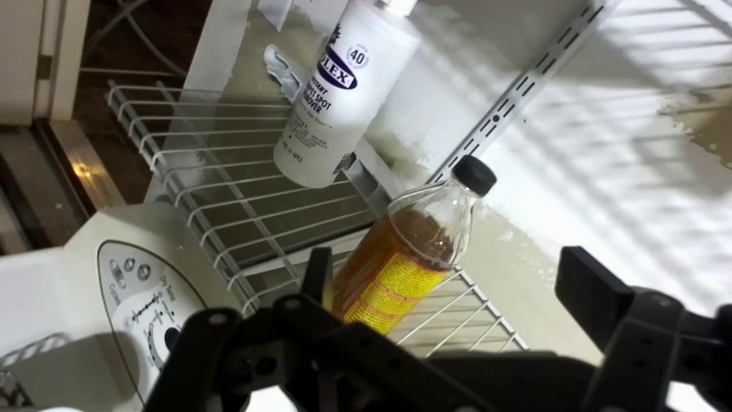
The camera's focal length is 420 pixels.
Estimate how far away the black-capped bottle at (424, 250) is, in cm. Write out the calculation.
Real size ≈ 6.4 cm
Edge pixels: (381, 217), (450, 271)
Size in the image = √((450 − 381)² + (271 − 217)²) = 88 px
Distance from the camera = focal length × real size / size in the image = 420 × 6.4 / 88 = 30.5 cm
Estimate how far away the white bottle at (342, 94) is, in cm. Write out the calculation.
Real size ≈ 7.5 cm
Edge pixels: (311, 77), (377, 113)
Size in the image = √((377 − 311)² + (113 − 77)²) = 75 px
Distance from the camera = focal length × real size / size in the image = 420 × 7.5 / 75 = 42.0 cm
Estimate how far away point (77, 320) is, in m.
0.552
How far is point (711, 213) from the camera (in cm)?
41.5
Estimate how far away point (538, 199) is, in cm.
50.8
